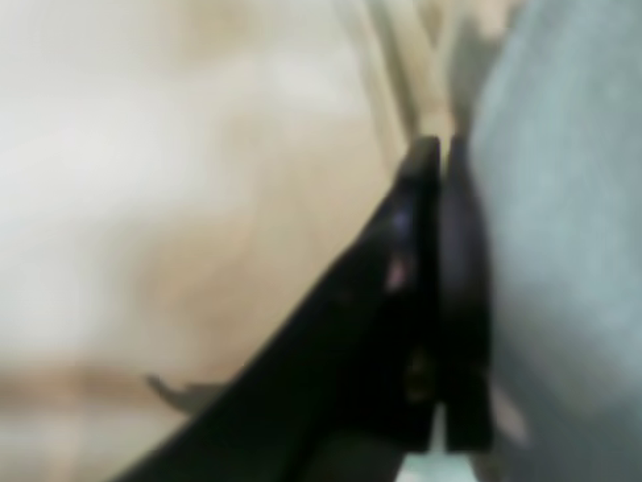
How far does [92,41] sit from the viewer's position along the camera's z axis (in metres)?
0.179

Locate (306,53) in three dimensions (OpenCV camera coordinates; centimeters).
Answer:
(-0.2, -3.9, 15.7)

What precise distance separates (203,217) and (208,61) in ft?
0.128

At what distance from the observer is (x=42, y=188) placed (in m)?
0.195

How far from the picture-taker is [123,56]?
17.8 cm

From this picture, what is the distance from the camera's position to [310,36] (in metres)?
0.156

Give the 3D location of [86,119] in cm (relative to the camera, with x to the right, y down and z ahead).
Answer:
(-5.2, -2.8, 18.7)

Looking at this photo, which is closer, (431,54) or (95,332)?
(431,54)

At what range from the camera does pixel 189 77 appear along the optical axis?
171 millimetres

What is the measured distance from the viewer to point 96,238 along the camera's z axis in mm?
198

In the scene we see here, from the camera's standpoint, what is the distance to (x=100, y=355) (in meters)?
0.212

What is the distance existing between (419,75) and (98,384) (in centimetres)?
12.6

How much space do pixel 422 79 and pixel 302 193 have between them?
38 mm

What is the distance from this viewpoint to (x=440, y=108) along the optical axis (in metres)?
0.154

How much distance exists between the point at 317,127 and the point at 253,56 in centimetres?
1.9

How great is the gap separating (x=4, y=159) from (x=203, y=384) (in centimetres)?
7.3

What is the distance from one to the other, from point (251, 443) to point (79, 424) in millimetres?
169

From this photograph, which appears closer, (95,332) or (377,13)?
(377,13)

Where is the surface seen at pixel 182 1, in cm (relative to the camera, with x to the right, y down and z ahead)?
(-2.7, -5.0, 16.2)

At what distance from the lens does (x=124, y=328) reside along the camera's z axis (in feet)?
0.681
